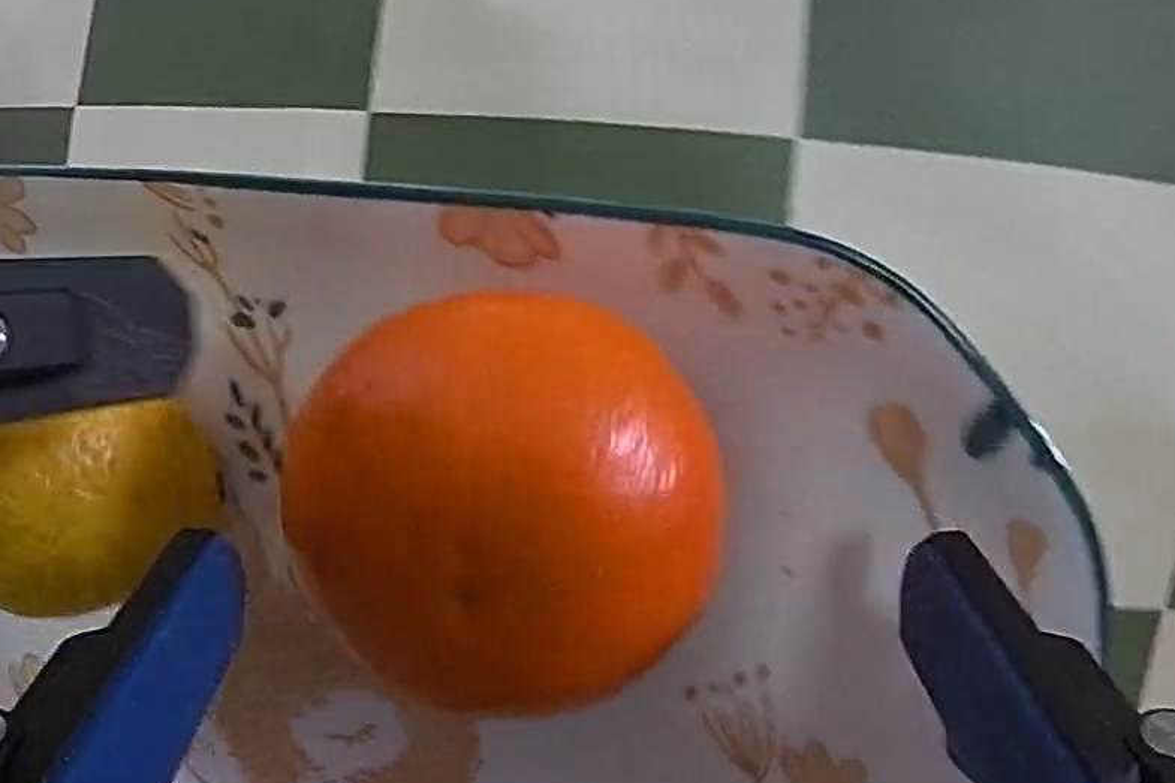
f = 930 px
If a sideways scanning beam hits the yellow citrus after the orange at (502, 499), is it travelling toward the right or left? left
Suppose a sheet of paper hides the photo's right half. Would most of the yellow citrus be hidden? no
